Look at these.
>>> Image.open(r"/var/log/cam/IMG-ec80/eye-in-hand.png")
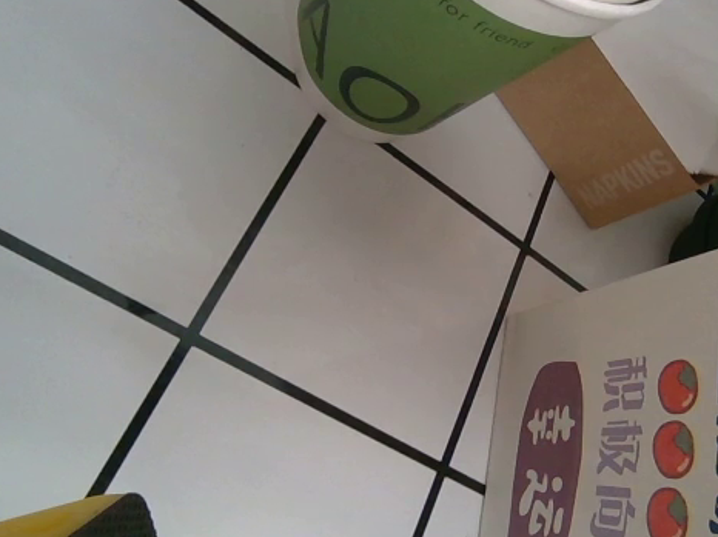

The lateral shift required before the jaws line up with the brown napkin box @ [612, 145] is 68 millimetres to the right.
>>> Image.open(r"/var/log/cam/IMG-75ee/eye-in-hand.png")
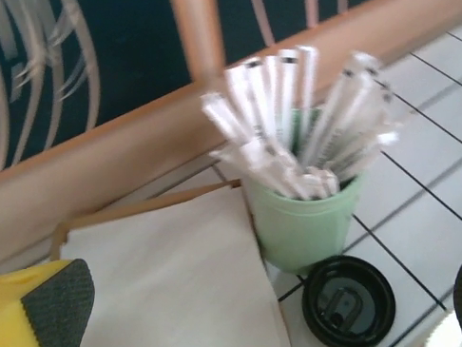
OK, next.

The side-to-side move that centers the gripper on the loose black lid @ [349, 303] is 79 millimetres to the right.
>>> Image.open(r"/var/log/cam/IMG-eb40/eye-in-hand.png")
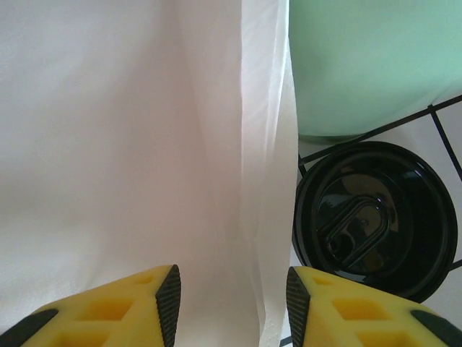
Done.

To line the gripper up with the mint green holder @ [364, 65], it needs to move 38 millimetres to the right.
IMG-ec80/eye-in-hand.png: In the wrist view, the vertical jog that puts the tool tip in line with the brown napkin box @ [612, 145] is 20 millimetres up.
